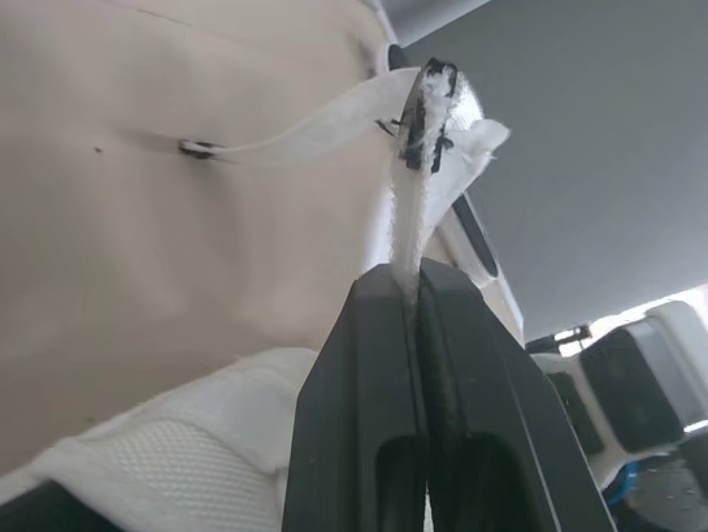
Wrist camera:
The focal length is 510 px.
Query: Is the spot at pixel (x=187, y=38) at less than 9.5 cm from the camera?
Result: Nope.
Query: From the camera, how far is the strap near (x=417, y=208)?
Result: 8.2 cm.
Query: For my depth test, please say which of the spot at pixel (x=361, y=368) and the spot at pixel (x=168, y=230) is the farther object.
Result: The spot at pixel (x=168, y=230).
Query: Let me know the depth of the spot at pixel (x=434, y=294).
Result: 7.6 cm.
Query: Give me the range from the camera to the spot at pixel (x=547, y=424).
Result: 6.1 cm.
Query: Need to know how much deeper the spot at pixel (x=195, y=308) is than the spot at pixel (x=550, y=397).
Result: 9.5 cm.
Query: What is the direct line distance between the strap near (x=417, y=208) and the spot at pixel (x=361, y=368)?
Result: 2.9 cm.
Query: Any idea how far the spot at pixel (x=550, y=397) is from the spot at pixel (x=434, y=294)?
Result: 2.1 cm.
